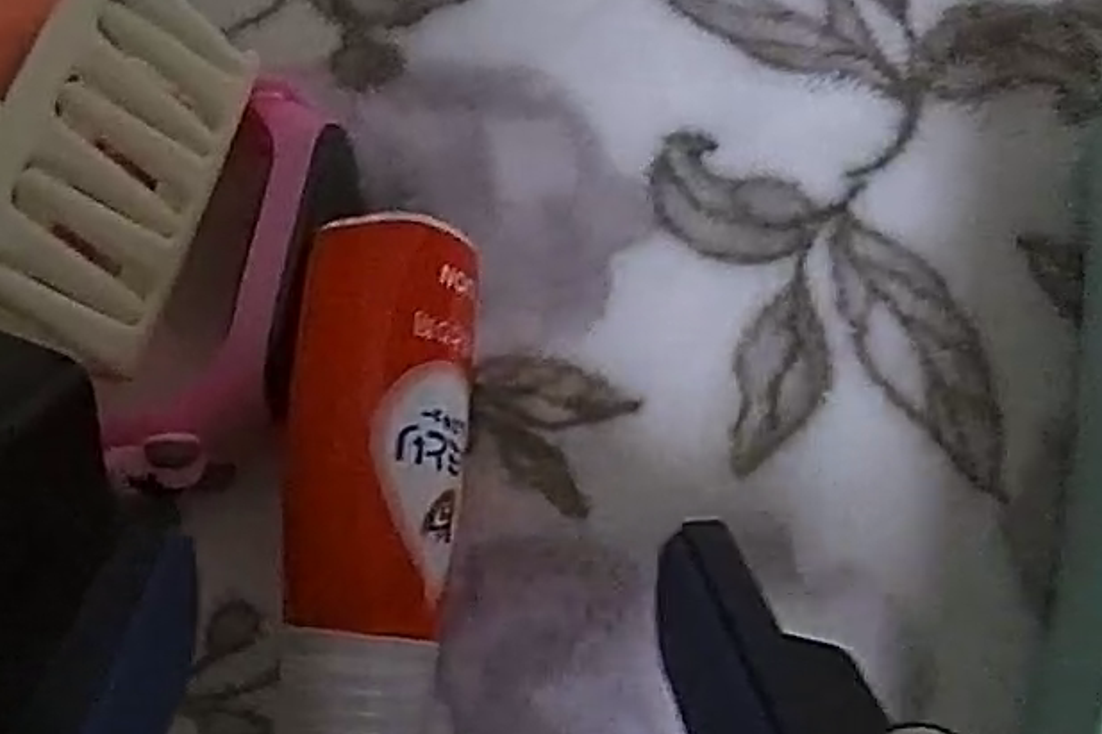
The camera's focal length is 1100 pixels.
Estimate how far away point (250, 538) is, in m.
0.15
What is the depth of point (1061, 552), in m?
0.12
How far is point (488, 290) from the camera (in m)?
0.16
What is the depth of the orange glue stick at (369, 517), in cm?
13.5
